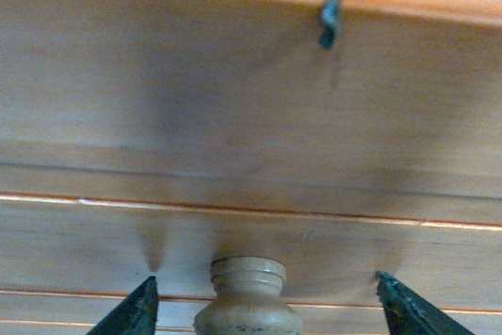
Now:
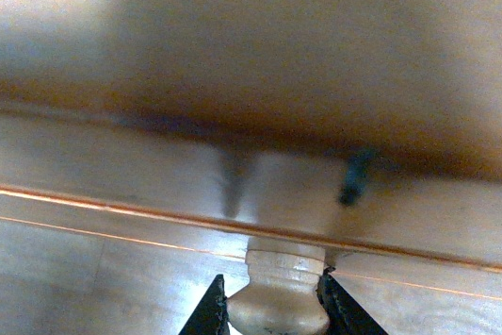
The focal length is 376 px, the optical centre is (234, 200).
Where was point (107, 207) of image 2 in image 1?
moved
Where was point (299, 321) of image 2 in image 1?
moved
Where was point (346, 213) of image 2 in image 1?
moved
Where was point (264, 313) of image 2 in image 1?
moved
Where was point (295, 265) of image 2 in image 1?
moved
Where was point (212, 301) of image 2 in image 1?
on the gripper
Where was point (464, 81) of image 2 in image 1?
out of view
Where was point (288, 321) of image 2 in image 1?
moved
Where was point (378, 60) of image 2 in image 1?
out of view
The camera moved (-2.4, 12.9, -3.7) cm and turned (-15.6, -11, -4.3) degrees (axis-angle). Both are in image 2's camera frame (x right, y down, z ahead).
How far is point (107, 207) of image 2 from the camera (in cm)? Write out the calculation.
In image 1: it moved, so can't triangulate
Estimated depth ≈ 7.9 cm
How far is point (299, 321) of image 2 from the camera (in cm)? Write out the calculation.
In image 1: it moved, so can't triangulate
Estimated depth ≈ 8.1 cm
